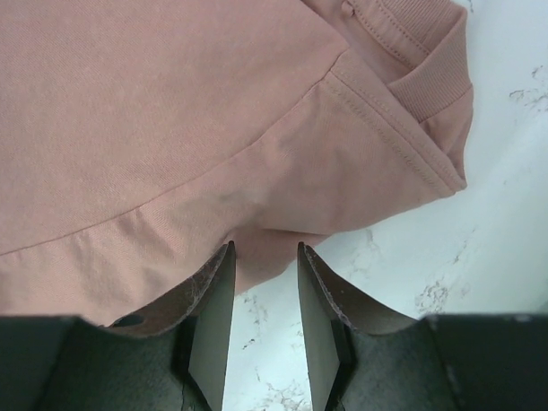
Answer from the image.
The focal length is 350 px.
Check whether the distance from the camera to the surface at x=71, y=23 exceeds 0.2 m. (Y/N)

N

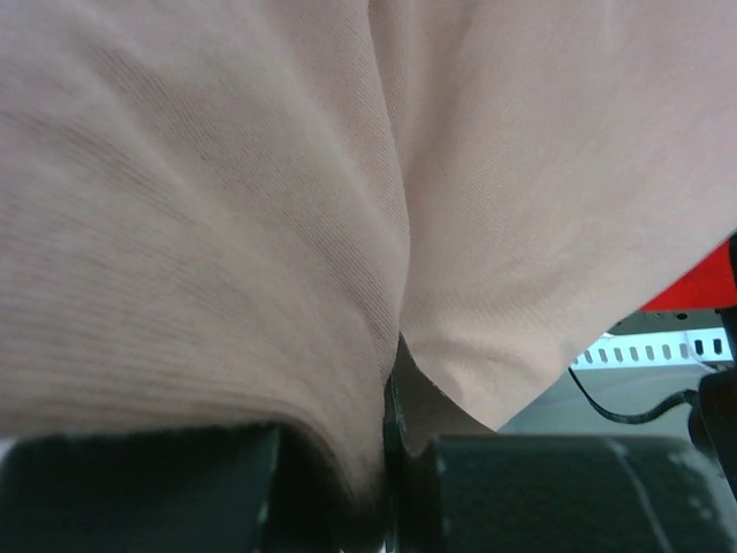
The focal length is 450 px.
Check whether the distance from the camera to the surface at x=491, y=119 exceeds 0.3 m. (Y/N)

N

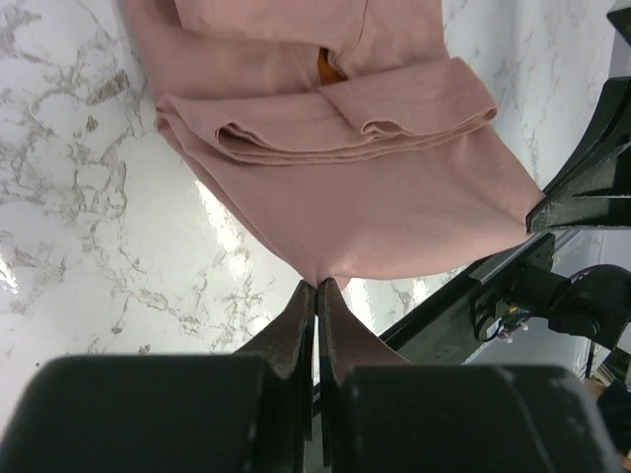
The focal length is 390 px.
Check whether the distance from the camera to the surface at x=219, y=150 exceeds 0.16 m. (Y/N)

Y

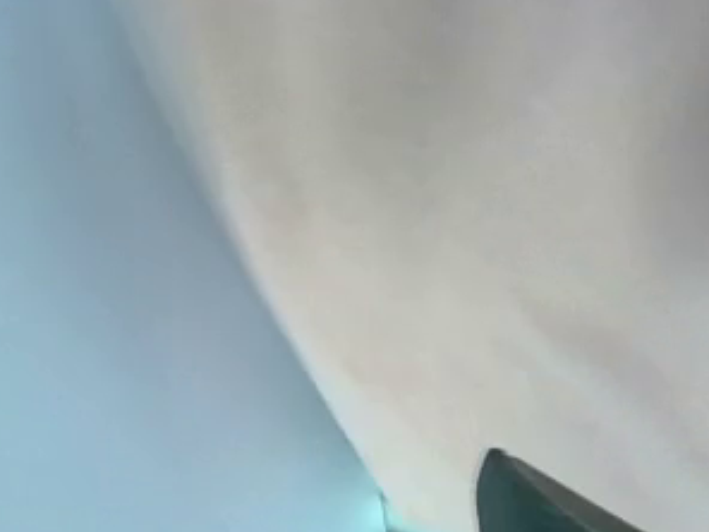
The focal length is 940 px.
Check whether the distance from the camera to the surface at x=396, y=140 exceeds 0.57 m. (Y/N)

N

